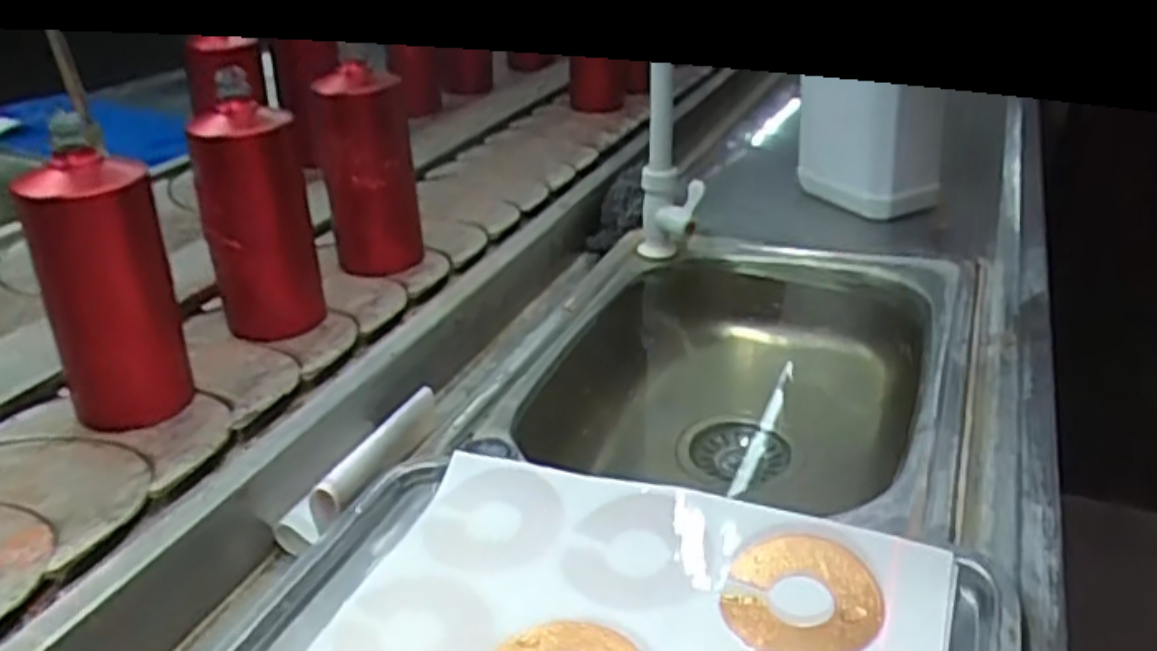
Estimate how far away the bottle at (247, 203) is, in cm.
78.5
